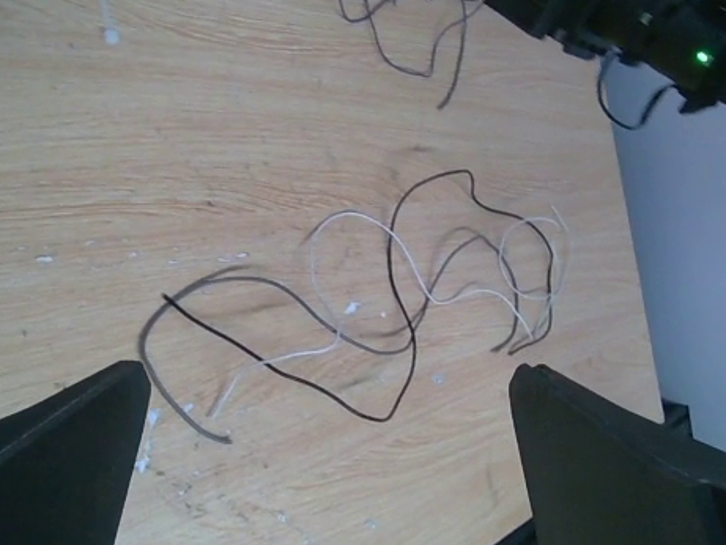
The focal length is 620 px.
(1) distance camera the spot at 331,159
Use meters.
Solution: 0.498 meters
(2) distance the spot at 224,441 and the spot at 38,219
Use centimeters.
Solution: 17.8 centimeters
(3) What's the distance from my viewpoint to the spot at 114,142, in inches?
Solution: 14.7 inches
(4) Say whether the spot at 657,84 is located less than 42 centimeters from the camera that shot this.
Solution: no
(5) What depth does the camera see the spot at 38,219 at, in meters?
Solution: 0.336 meters
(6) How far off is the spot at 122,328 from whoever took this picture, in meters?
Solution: 0.360 meters
